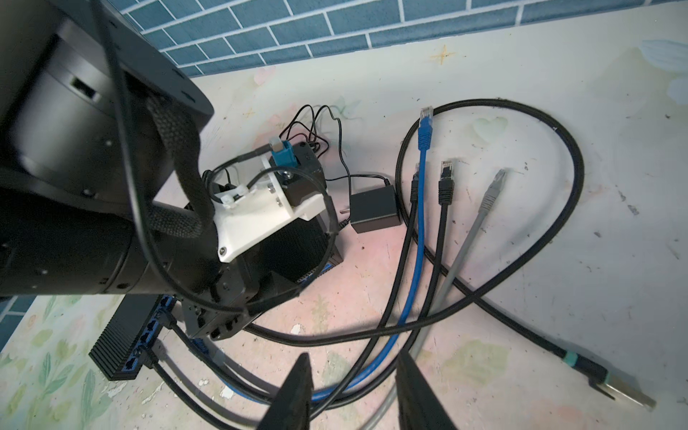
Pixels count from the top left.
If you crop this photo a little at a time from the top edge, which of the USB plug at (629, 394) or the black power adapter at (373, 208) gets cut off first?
The black power adapter.
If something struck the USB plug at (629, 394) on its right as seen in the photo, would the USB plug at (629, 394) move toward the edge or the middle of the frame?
The middle.
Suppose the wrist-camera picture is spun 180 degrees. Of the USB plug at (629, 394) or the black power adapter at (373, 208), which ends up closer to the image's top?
The USB plug.
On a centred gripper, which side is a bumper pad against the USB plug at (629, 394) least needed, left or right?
Left.
